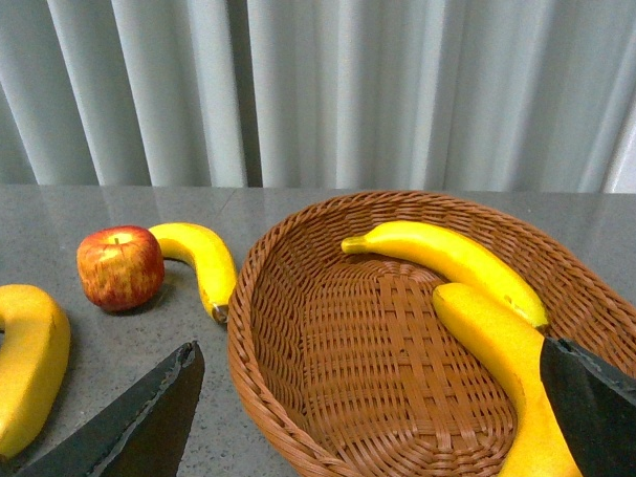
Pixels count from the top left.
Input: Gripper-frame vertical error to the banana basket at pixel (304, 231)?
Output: Down by 10.3 cm.
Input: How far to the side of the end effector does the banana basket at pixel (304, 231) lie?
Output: Left by 2.9 cm.
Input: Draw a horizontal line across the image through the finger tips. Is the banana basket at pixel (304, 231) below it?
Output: No.
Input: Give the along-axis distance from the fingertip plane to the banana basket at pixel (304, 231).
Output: 26.9 cm.
